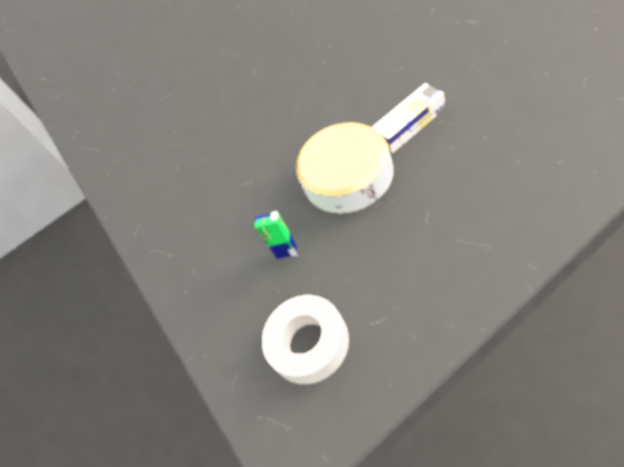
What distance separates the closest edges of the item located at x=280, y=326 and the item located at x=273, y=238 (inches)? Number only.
2.0
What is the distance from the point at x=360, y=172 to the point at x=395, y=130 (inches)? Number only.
2.6
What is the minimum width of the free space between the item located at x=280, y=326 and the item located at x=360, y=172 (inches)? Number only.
3.5
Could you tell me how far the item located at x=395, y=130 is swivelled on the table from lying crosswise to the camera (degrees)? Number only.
39
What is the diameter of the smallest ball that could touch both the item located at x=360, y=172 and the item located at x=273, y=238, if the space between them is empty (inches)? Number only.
1.6
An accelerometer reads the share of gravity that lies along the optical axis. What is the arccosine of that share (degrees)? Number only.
37
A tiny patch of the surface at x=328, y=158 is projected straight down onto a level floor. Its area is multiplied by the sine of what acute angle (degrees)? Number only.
90
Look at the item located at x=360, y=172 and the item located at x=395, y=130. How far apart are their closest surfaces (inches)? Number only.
0.2
